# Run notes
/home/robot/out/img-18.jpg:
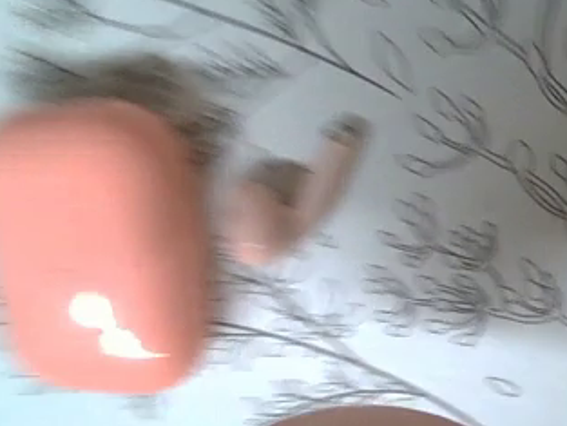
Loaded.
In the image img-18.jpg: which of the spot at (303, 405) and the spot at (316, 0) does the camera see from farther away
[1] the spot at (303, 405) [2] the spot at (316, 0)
1
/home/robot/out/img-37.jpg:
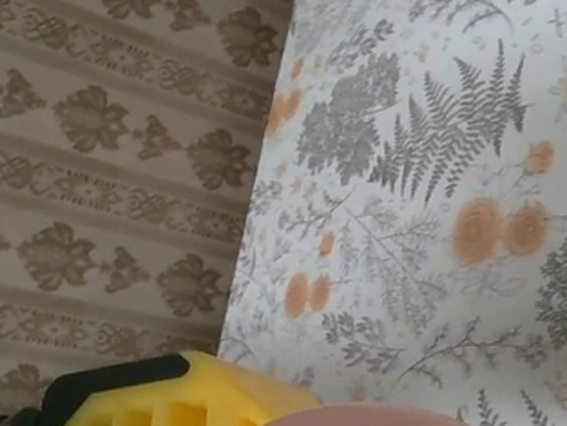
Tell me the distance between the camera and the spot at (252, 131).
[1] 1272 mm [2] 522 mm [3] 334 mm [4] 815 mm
4
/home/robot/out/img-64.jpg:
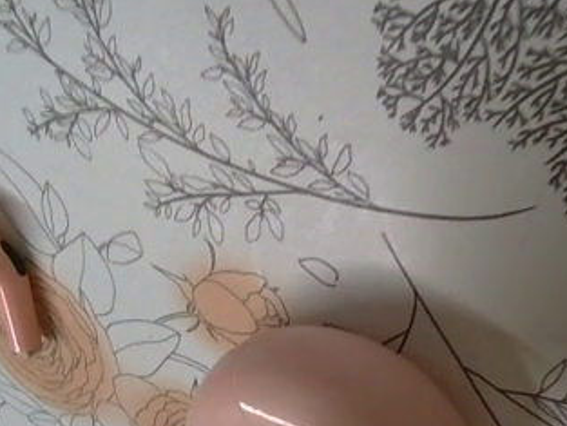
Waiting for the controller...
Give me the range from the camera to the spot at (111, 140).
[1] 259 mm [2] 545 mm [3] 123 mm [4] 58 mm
3
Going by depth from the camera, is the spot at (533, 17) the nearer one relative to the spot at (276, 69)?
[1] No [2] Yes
2
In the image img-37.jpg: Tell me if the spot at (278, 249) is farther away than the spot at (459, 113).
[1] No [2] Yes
2
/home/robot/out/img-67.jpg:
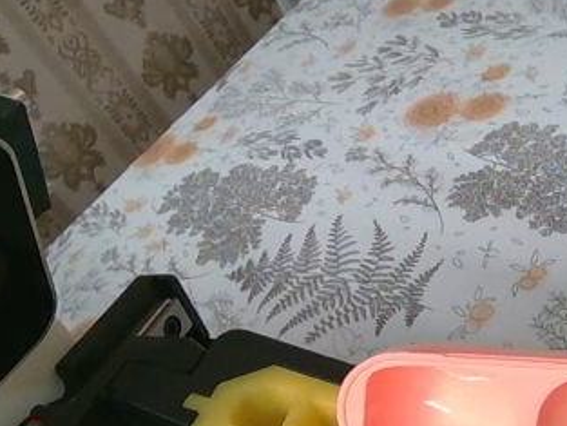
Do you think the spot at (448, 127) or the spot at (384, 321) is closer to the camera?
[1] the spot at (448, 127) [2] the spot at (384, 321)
2
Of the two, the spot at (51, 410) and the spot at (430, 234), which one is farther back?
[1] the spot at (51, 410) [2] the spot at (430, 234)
2
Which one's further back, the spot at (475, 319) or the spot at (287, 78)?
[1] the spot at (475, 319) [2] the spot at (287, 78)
2
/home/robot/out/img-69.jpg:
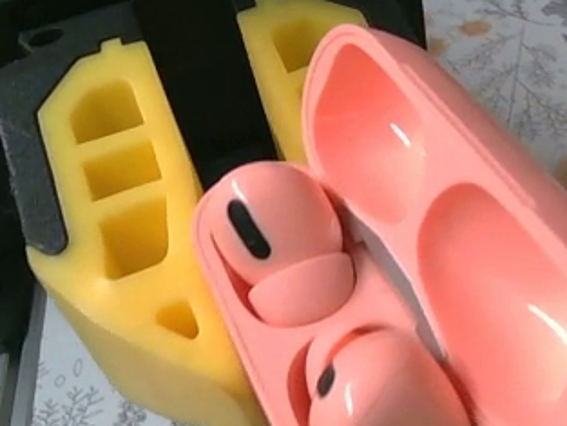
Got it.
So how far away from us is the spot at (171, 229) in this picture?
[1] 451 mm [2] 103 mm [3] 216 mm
2
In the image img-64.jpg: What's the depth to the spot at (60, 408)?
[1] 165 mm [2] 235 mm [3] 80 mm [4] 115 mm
1
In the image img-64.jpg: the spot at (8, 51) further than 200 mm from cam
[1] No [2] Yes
1
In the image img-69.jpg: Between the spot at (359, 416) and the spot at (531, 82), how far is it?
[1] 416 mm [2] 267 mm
1
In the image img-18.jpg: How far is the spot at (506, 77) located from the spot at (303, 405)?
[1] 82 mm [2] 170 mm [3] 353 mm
1
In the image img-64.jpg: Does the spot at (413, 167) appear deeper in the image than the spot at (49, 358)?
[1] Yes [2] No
2
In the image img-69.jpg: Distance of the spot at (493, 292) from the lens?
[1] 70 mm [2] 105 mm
1
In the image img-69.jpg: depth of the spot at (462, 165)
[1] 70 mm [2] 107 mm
1
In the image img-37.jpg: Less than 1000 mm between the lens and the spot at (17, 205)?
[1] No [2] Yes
2
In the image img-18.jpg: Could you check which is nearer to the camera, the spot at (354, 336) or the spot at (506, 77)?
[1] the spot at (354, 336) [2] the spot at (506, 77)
2
